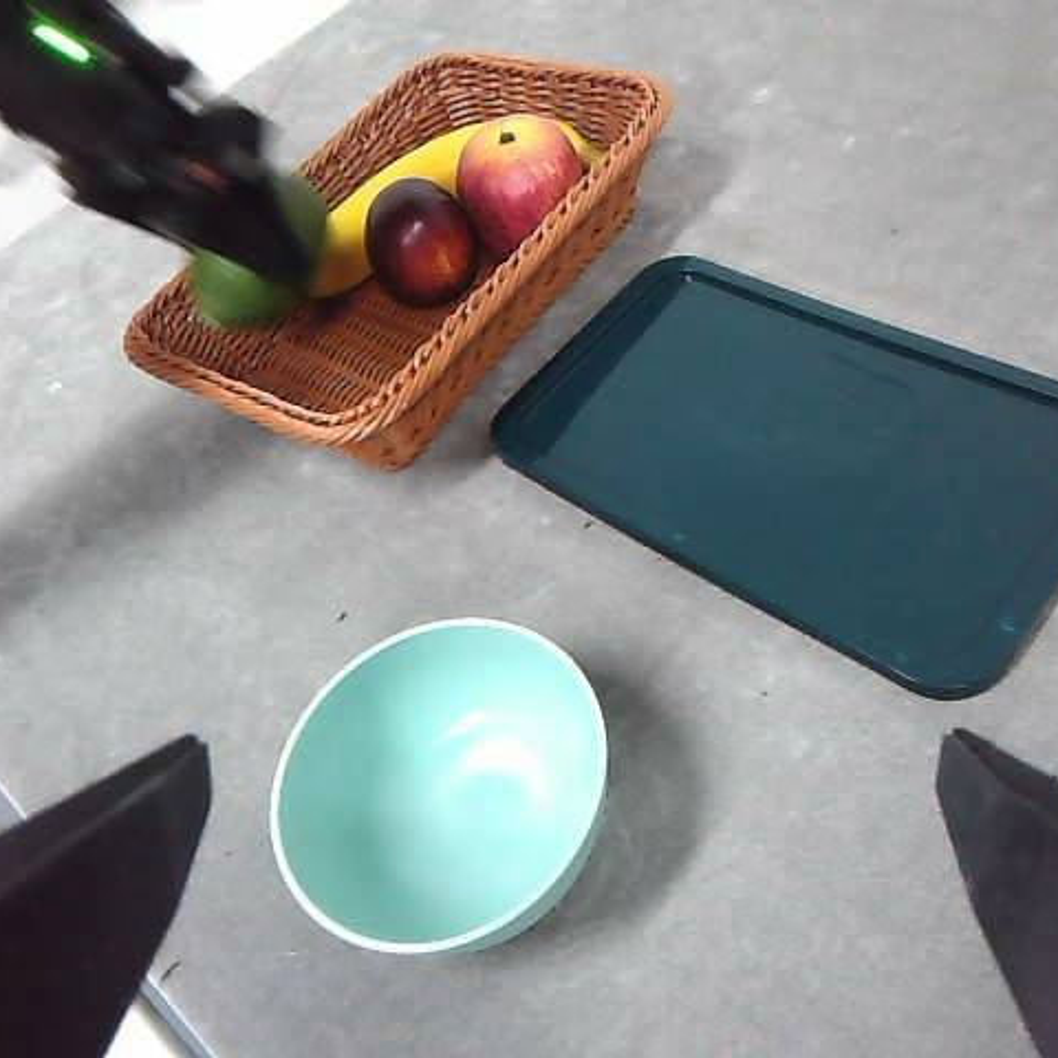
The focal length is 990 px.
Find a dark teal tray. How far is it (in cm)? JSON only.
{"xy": [821, 463], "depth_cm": 44.7}
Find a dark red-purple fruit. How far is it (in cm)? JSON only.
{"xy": [419, 241], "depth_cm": 52.4}
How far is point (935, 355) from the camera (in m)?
0.47
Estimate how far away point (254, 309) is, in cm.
53.7
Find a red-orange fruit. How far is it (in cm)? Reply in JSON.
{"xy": [516, 179], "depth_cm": 51.8}
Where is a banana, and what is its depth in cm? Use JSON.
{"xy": [406, 166], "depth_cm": 58.2}
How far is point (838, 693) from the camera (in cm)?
38.4
